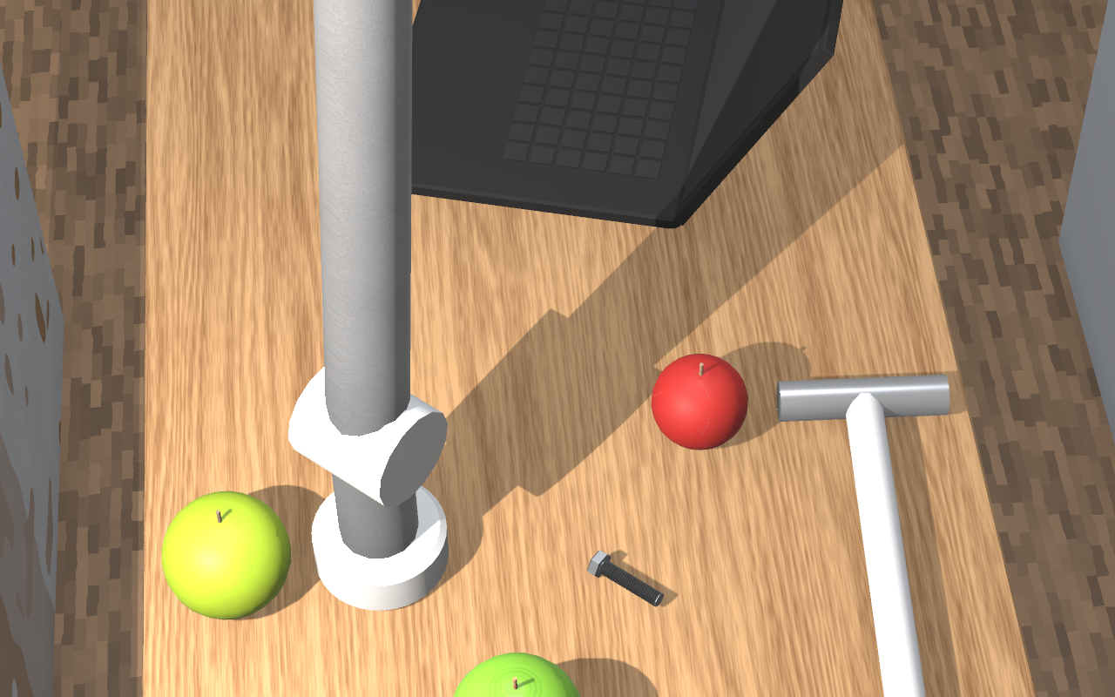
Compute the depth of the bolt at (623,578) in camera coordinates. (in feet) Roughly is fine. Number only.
5
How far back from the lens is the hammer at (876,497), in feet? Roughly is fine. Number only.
6
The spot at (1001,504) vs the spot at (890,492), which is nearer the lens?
spot at (890,492)
